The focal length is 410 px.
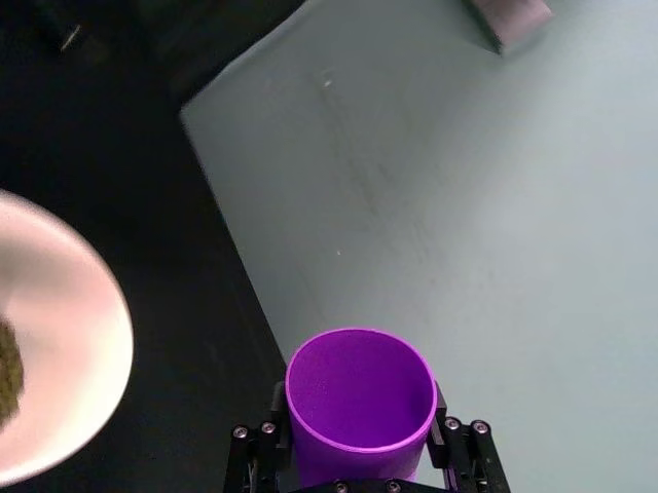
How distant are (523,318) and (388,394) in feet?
2.01

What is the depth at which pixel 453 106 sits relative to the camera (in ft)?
2.44

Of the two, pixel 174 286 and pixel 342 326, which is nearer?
pixel 174 286

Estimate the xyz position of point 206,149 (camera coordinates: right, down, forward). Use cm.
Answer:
(-28.0, -22.4, 92.6)

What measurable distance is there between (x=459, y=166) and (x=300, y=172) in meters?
0.31

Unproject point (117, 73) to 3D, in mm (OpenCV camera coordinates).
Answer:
(-260, -215, 496)

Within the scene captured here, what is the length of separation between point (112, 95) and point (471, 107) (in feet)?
1.90

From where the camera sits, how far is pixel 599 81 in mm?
663

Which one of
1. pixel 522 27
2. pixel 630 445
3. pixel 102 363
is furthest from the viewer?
pixel 522 27

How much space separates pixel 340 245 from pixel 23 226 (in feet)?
2.04

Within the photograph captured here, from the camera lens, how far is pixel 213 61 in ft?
2.80

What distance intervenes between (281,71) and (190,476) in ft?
2.58

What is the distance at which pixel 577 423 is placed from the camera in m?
0.65

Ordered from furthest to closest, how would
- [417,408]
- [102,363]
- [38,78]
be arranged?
[38,78] > [102,363] > [417,408]

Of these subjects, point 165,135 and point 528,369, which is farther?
point 528,369

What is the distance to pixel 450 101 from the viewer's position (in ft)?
2.44

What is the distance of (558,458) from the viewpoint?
65.5 cm

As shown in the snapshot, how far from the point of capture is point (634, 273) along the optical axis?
63.1 cm

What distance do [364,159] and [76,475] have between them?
2.192 feet

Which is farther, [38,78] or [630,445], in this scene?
[630,445]

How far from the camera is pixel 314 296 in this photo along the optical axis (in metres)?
0.82

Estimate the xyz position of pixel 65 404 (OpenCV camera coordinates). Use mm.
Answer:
(-134, 80, 204)

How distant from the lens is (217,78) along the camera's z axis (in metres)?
0.91
